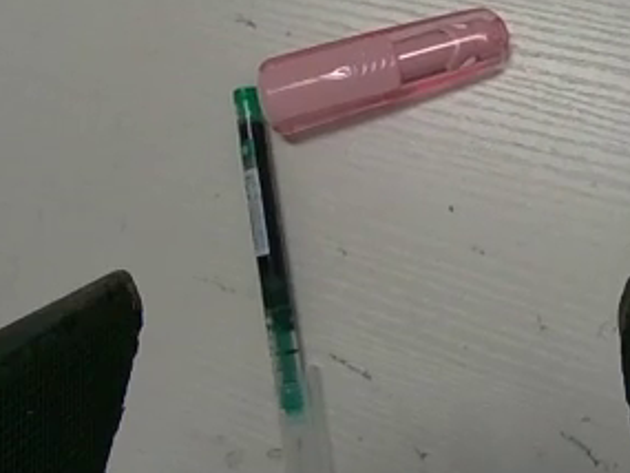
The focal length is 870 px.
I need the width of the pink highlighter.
It measures about 1.0 inches.
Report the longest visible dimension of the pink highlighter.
I'd guess 3.4 inches.
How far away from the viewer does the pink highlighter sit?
The depth is 11.4 inches.
